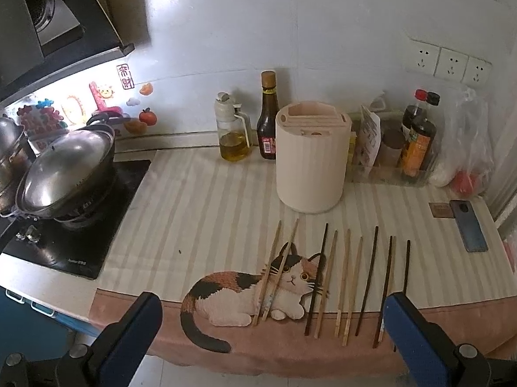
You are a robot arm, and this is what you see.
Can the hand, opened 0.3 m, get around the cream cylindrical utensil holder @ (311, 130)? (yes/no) yes
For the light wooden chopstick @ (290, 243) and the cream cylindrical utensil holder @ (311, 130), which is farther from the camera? light wooden chopstick
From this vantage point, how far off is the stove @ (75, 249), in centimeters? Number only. 56.4
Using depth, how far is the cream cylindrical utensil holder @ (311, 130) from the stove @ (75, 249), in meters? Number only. 0.641
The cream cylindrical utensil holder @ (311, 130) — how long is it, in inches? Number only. 9.7
